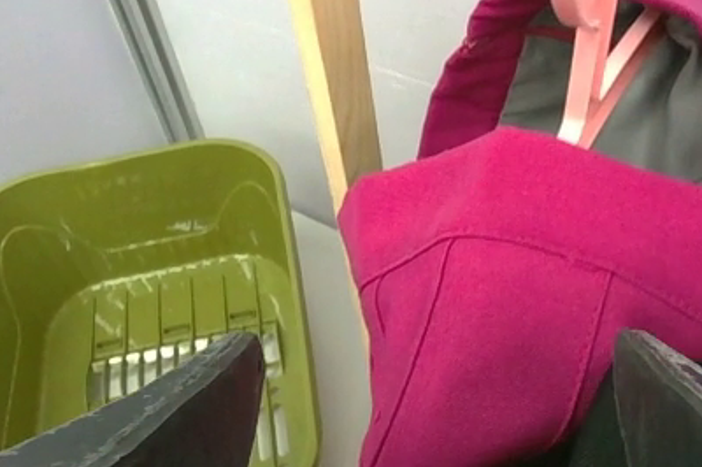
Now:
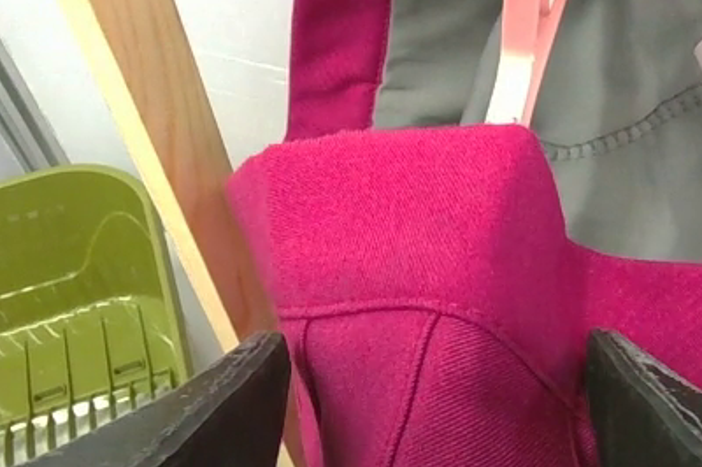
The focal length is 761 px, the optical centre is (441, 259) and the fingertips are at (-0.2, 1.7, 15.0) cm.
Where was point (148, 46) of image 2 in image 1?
[344, 66]
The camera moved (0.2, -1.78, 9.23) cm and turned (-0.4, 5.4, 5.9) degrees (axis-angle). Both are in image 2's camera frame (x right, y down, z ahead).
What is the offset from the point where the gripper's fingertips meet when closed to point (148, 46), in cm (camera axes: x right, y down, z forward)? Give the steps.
Same point in image 1: (344, 66)
Lens distortion: small
With the camera's turn undone = (344, 66) rotated by (0.4, -5.4, -5.9) degrees = (250, 72)
Shift in x = 250 - 148 = 102 px
Pixels from centre = 250 - 441 = -191 px
Depth = (focal length · move right - pixels from centre · move ahead) / shift = (761 · 0.2 - (-191) · 9.23) / 102 = (152.2 - (-1762.93)) / 102 = 1915.13 / 102 = 18.8 cm
Right of the camera = (x - centre x) · depth / focal length = (148 - 441) · 18.8 / 761 = -7.2 cm
Down from the camera = (y - centre y) · depth / focal length = (46 - 259) · 18.8 / 761 = -5.3 cm
From the fingertips = (right, down, depth) - fingertips = (-7.2, -5.3, 18.8) - (-0.2, 1.7, 15.0) = (-7.0, -7.0, 3.8) cm
Would the fingertips close on that exact spot? no
